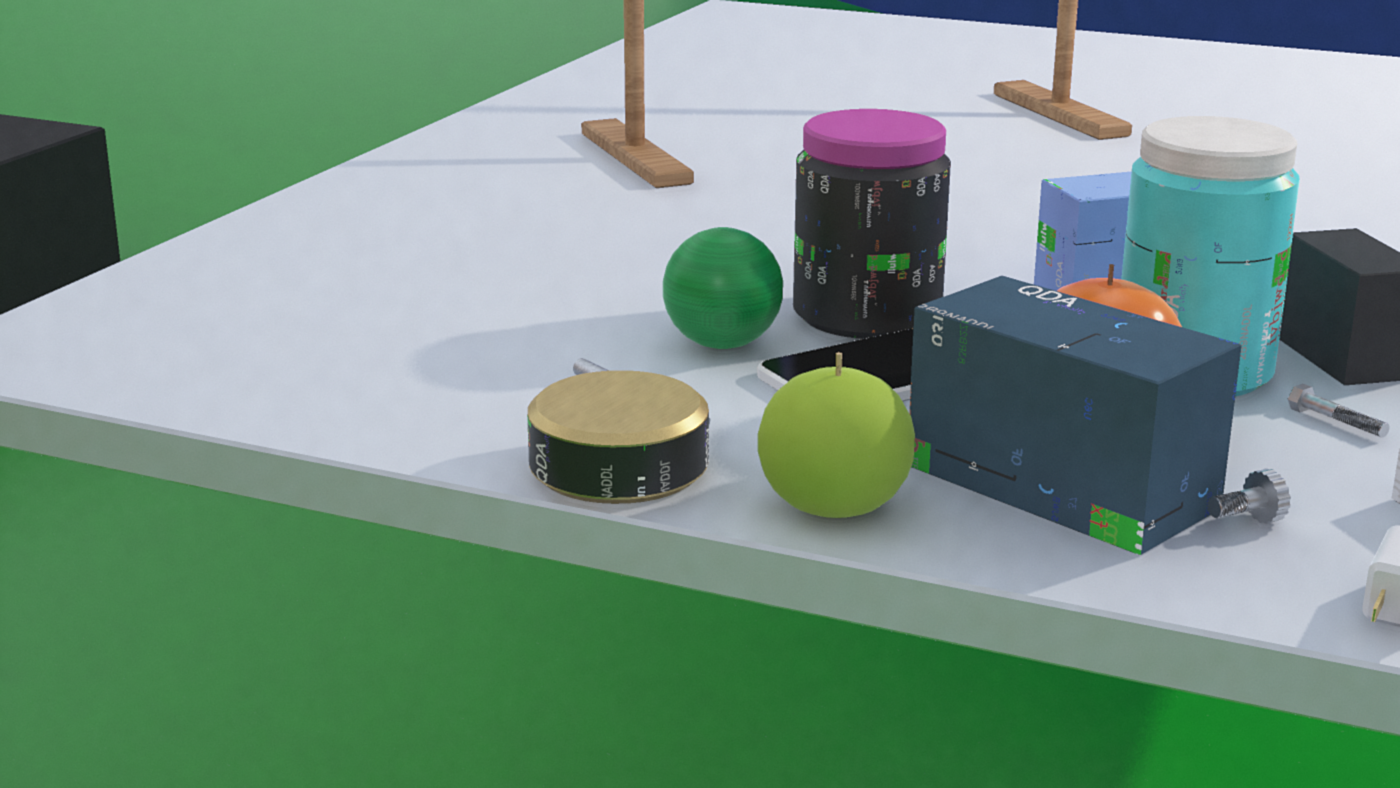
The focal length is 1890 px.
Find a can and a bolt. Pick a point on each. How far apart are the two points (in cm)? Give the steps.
Can: pixel (618, 436), depth ≈ 84.9 cm
Bolt: pixel (1333, 410), depth ≈ 94.8 cm
Offset across the image ≈ 35.4 cm
Depth offset = 94.8 - 84.9 = 9.9 cm
Distance = √(offset across the image² + depth offset²) = √(35.4² + 9.9²) = 36.8 cm
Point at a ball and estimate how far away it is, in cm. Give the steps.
Pixel: (722, 288)
Opposite edges: (722, 227), (722, 348)
Apparent size = 348 - 227 = 121 px
Physical size ≈ 6.5 cm
Distance from the camera = focal length × physical size / apparent size = 1890 × 6.5 / 121 = 101.5 cm
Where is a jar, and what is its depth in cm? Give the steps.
Pixel: (1216, 230)
Opposite edges: (1125, 243), (1288, 264)
Apparent size = √((1288 - 1125)² + (264 - 243)²) = 164 px
Physical size ≈ 8.2 cm
Distance from the camera = focal length × physical size / apparent size = 1890 × 8.2 / 164 = 94.5 cm
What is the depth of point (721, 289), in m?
1.005
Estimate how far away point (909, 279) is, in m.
1.046
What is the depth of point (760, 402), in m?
0.975
